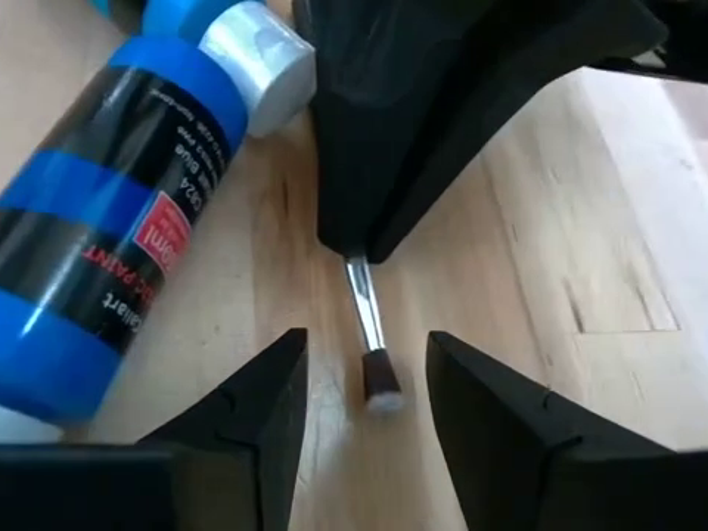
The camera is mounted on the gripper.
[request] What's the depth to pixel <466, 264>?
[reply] around 14.0 cm
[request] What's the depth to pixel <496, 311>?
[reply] around 13.6 cm
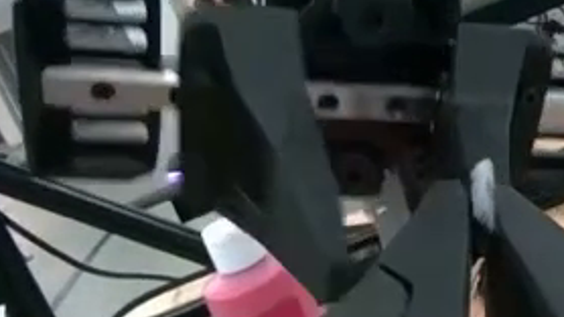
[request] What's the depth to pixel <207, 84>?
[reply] around 17.5 cm
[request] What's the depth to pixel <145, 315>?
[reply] around 71.2 cm
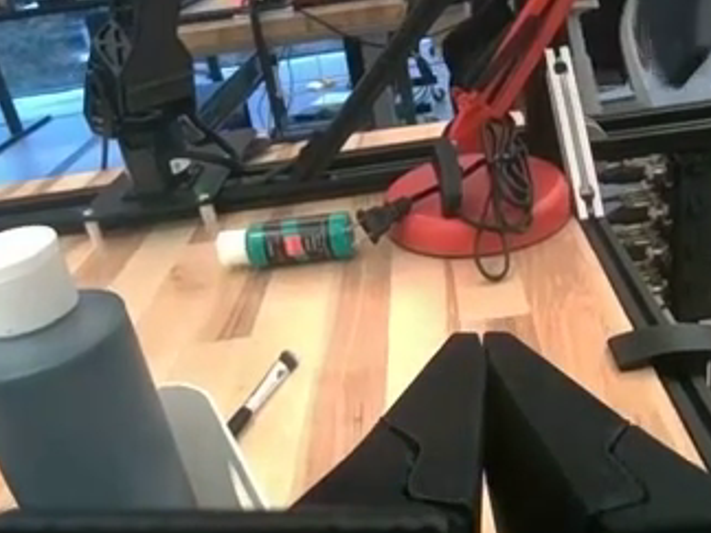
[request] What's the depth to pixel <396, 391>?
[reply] around 38.7 cm
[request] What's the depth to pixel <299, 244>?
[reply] around 53.1 cm
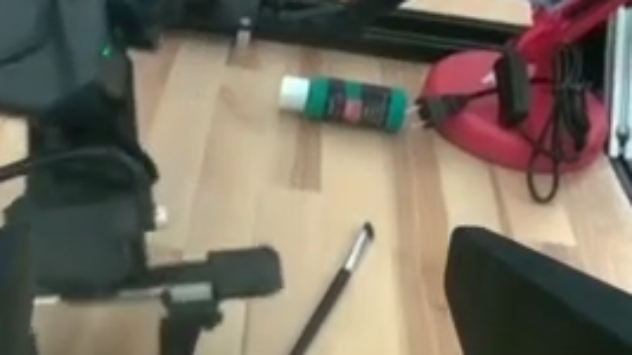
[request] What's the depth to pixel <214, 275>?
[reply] around 35.1 cm
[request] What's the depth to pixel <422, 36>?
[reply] around 74.3 cm
